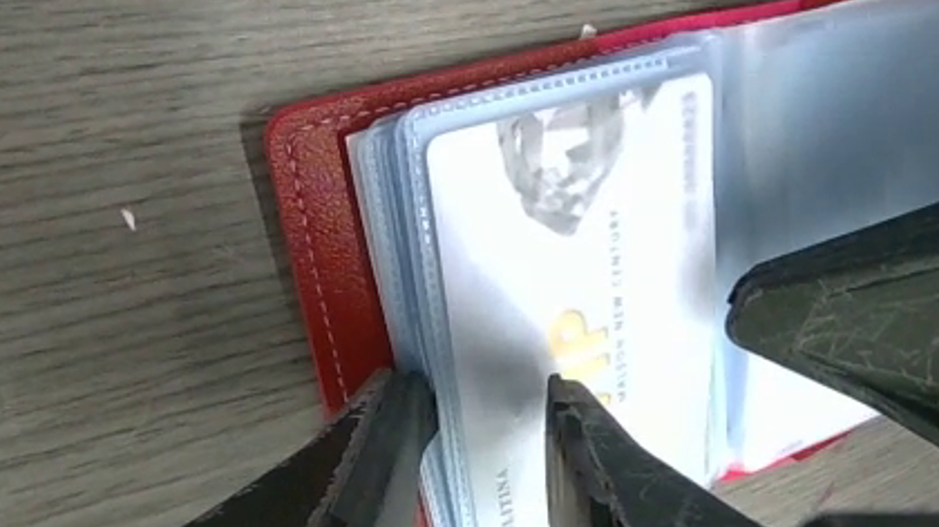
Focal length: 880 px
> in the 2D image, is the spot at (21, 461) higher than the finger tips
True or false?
false
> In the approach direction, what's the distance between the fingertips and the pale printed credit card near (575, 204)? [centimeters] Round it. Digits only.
2
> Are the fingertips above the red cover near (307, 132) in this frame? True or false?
false
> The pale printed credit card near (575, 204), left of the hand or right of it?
right
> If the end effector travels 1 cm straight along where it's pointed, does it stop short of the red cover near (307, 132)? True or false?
true
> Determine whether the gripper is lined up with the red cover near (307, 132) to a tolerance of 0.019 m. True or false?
false
